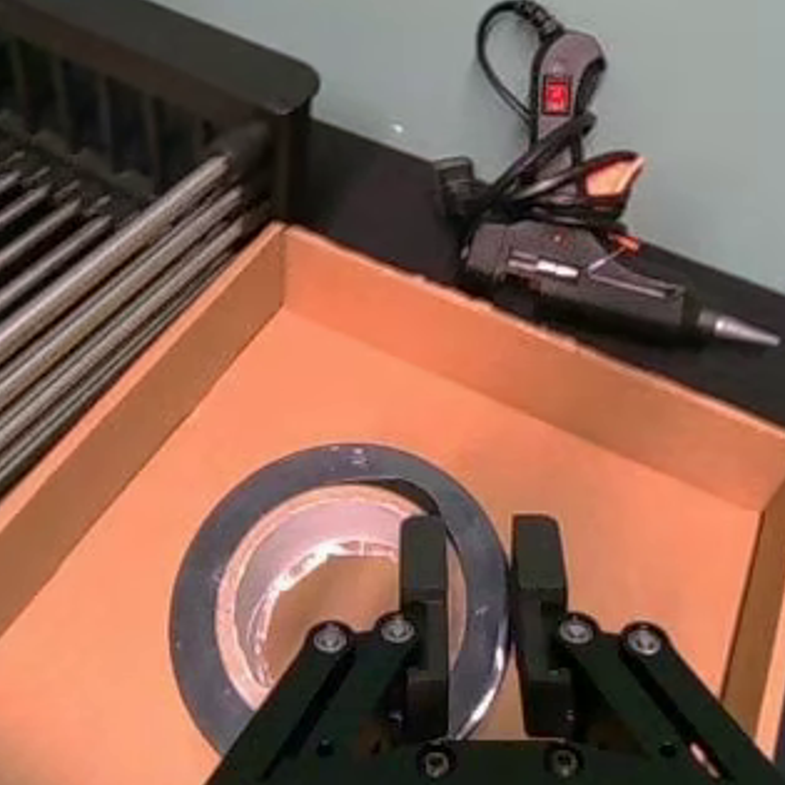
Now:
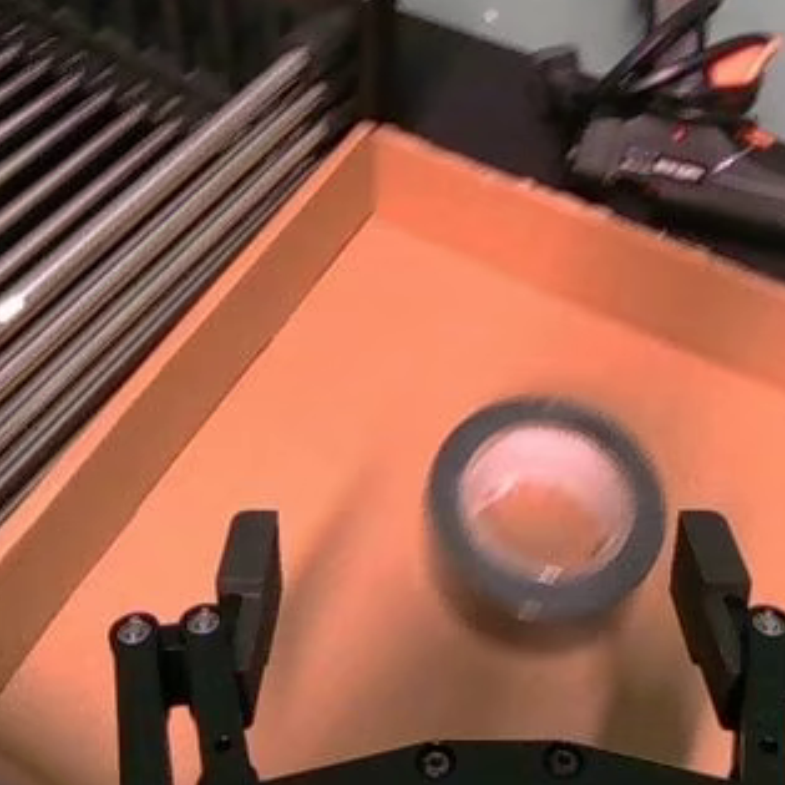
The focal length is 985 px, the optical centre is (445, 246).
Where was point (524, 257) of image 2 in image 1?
[418, 344]
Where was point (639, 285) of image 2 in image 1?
[518, 369]
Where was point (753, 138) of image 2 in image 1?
[623, 242]
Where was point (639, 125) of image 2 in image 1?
[522, 229]
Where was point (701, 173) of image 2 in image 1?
[577, 272]
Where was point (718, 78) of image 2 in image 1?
[591, 189]
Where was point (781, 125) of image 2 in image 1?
[647, 231]
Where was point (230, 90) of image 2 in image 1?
[156, 192]
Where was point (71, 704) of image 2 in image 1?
out of view
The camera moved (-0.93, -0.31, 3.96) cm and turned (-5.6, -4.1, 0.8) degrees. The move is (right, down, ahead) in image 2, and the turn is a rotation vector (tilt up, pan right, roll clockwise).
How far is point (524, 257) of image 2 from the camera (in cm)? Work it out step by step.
In image 1: (418, 344)
Lens distortion: small
With the camera's turn undone = (418, 344) rotated by (5.6, 4.1, -0.8) degrees = (489, 247)
Shift in x = 489 - 524 = -35 px
Pixels from centre = 489 - 445 = 44 px
Depth = (focal length * move right - pixels from centre * move ahead) / shift = (985 * (-0.93) - 44 * 3.96) / (-35) = (-916.05 - 174.24) / (-35) = -1090.29 / (-35) = 31.2 cm
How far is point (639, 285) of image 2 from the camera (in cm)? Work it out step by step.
In image 1: (518, 369)
Lens distortion: small
With the camera's turn undone = (518, 369) rotated by (5.6, 4.1, -0.8) degrees = (590, 271)
Shift in x = 590 - 639 = -49 px
Pixels from centre = 590 - 445 = 145 px
Depth = (focal length * move right - pixels from centre * move ahead) / shift = (985 * (-0.93) - 145 * 3.96) / (-49) = (-916.05 - 574.2) / (-49) = -1490.25 / (-49) = 30.4 cm
